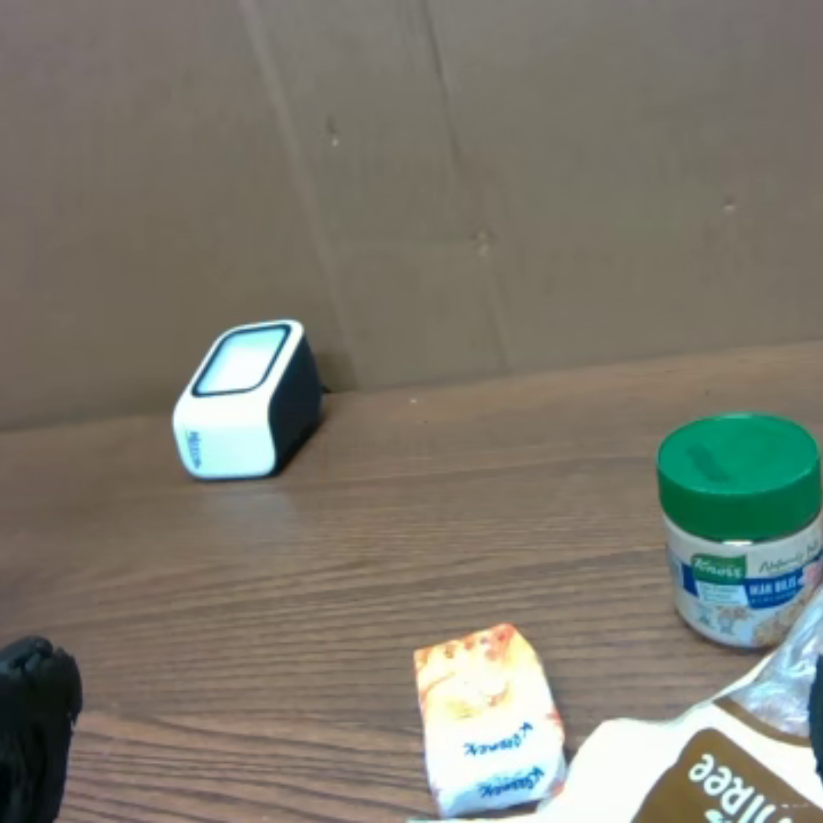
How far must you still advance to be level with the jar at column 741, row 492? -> Something like 17.8 centimeters.
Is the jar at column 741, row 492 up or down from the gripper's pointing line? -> Move the gripper down.
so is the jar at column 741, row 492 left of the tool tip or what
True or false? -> false
